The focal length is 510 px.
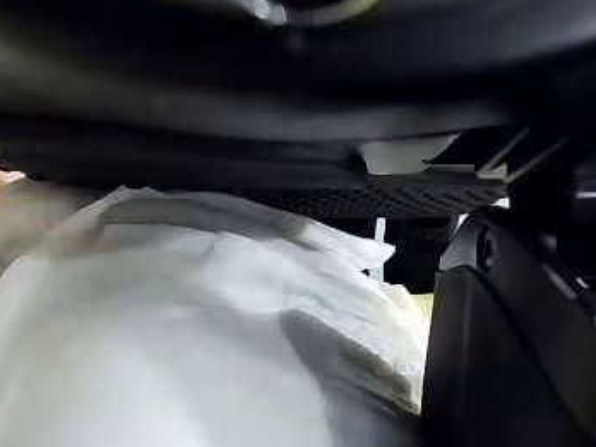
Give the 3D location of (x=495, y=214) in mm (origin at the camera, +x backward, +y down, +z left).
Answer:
(-64, -1, -24)

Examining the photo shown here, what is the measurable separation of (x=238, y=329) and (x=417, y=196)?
0.111 feet

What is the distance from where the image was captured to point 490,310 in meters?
0.060

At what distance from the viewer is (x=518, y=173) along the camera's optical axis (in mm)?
65

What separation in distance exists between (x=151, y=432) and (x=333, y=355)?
30 mm

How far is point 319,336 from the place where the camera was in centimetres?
8.0

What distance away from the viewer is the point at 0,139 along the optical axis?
0.062 m

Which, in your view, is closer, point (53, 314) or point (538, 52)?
point (538, 52)

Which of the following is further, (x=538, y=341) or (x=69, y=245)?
(x=69, y=245)

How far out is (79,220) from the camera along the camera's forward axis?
7.8 centimetres

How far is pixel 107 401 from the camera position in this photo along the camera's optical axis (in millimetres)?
65

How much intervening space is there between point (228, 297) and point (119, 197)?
0.023 m

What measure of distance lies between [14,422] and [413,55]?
0.216 ft

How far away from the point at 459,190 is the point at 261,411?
43mm

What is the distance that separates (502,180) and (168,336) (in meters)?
0.050

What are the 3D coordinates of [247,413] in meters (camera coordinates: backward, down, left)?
(-0.069, 0.027, 0.007)

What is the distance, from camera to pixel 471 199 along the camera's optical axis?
0.079 m

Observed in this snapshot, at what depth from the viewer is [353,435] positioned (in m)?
0.075

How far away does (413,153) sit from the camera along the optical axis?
6.2cm

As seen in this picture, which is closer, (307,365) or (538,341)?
(538,341)

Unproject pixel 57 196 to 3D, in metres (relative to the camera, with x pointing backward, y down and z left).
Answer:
(-0.083, -0.004, 0.038)
